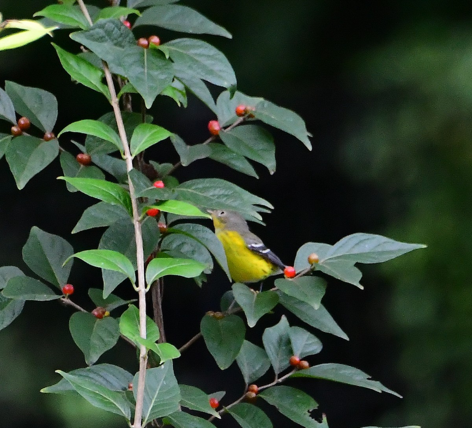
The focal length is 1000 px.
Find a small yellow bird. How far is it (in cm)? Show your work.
Pixel: (244, 248)
Edges: (214, 210), (266, 277)
Size in pixels = √((266 - 214)² + (277 - 210)²) = 85 px
Real size ≈ 6.5 cm
Distance from the camera = focal length · real size / size in pixels = 1000 · 6.5 / 85 = 76.5 cm
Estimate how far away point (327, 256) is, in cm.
50.5
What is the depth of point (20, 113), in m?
0.523
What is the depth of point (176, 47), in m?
0.490
